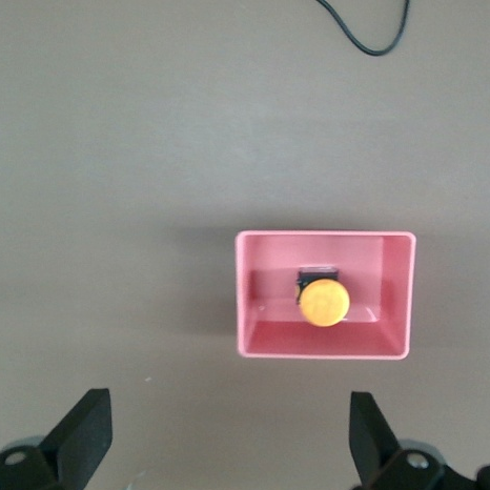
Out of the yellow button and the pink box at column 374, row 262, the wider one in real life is the pink box.
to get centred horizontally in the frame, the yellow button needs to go left.
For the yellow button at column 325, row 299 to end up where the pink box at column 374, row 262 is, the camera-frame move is 6.0 centimeters to the right, 2.8 centimeters up and 7.4 centimeters forward.
